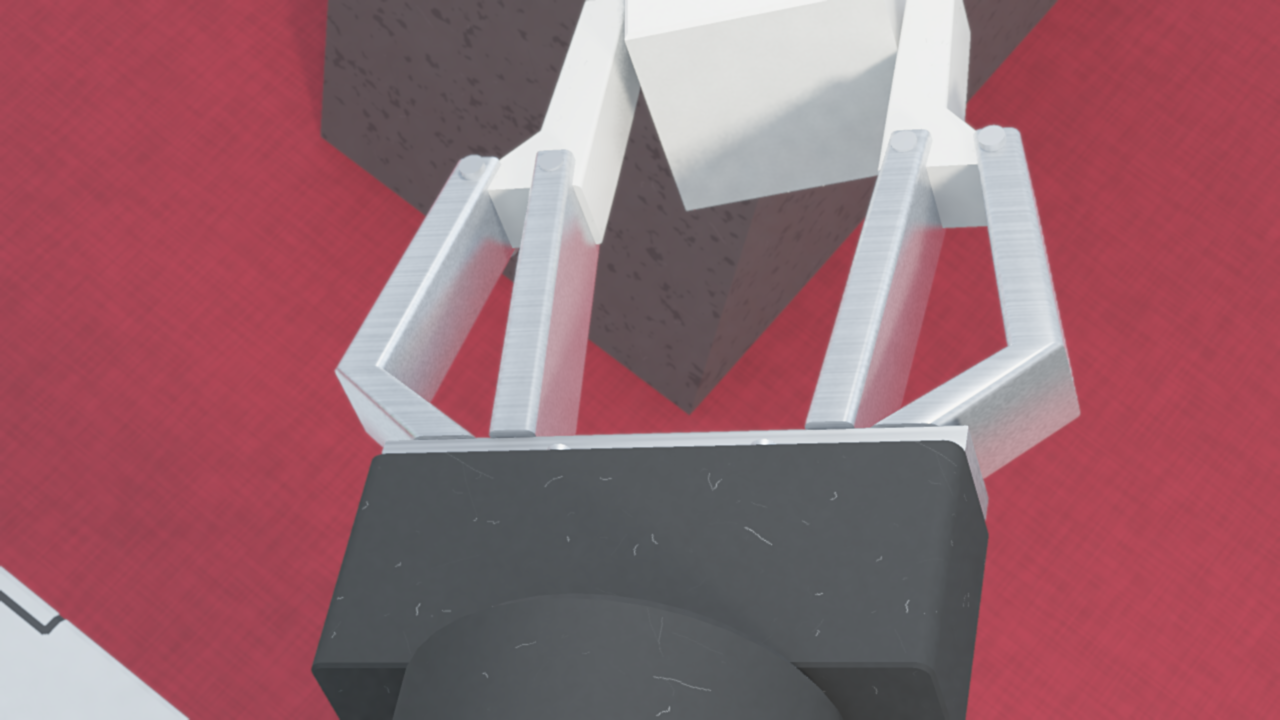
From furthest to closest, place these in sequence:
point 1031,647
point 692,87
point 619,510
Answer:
point 1031,647 → point 692,87 → point 619,510

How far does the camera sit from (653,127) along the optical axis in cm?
152.7

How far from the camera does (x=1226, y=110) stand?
6.174 feet

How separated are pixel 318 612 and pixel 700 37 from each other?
45.87 inches

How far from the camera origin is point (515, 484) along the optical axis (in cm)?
47.3

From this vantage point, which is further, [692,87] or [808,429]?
[692,87]

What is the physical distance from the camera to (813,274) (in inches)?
70.18

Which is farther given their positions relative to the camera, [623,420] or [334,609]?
[623,420]

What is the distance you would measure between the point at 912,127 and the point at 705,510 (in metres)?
0.089

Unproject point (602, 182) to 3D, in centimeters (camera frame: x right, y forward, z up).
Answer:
(-0.7, 53.4, 3.2)

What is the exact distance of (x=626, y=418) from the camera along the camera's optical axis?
1.732m

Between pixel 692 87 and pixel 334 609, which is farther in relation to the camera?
pixel 692 87

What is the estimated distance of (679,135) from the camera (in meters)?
0.540

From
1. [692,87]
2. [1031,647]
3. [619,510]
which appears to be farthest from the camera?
[1031,647]

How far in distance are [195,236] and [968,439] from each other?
1.328 m

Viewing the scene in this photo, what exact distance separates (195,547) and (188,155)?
0.830 feet

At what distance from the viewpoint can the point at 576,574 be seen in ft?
1.503

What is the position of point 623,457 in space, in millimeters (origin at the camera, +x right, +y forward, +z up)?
(-3, 471, -15)

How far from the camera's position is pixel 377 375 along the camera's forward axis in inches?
19.77

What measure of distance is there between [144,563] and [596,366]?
0.286 meters

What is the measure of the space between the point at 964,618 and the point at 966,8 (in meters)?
1.231

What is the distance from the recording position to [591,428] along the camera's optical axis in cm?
172.7

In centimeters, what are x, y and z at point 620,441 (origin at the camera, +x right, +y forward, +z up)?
(-0.3, 47.9, -1.3)
